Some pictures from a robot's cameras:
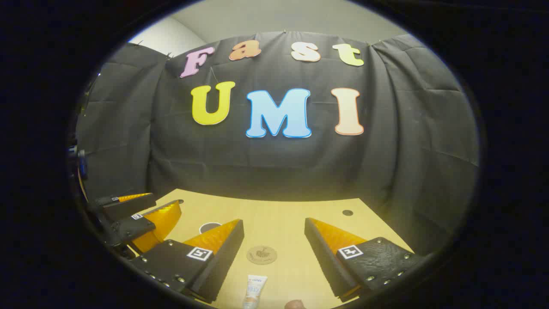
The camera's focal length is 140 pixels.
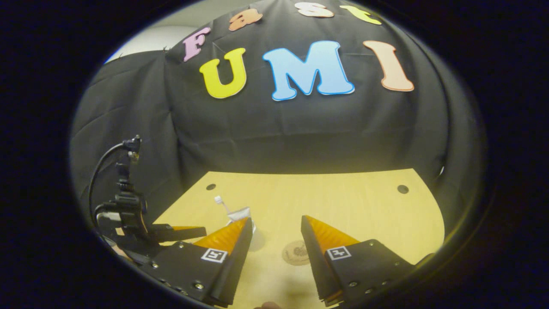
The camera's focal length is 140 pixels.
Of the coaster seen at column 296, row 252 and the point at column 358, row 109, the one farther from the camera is the point at column 358, row 109.
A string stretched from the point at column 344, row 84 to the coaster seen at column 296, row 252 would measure 68.1 centimetres.
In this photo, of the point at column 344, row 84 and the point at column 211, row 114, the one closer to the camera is the point at column 344, row 84.
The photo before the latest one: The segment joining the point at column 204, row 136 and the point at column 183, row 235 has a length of 66.2 centimetres.
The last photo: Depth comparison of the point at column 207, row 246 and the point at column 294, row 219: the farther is the point at column 294, row 219.
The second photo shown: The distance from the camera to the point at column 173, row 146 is 82.1 centimetres.
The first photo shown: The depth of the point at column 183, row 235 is 33.7 centimetres.
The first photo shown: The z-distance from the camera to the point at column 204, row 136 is 79.5 centimetres.
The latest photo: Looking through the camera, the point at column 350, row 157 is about 57.7 centimetres away.
